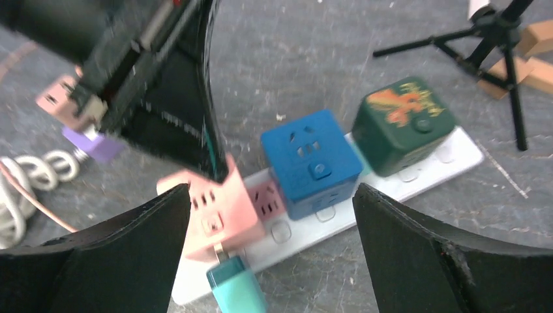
Which of the long white power strip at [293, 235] or the teal plug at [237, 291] sits with a smaller gap to the image's upper border?
The long white power strip.
If detections are sorted by top-left-origin y in descending order, which comes first, the blue cube at [315, 163] or the long white power strip?
The long white power strip.
